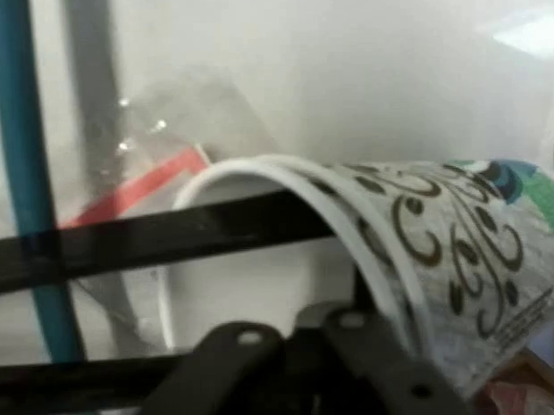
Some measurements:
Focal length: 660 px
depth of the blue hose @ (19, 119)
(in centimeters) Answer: Approx. 13.9 centimeters.
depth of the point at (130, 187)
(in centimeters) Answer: Approx. 18.4 centimeters.
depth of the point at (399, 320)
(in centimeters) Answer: Approx. 12.9 centimeters.
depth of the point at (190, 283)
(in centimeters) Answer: Approx. 19.1 centimeters.
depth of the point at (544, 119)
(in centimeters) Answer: Approx. 25.2 centimeters.
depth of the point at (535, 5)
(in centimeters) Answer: Approx. 22.2 centimeters.
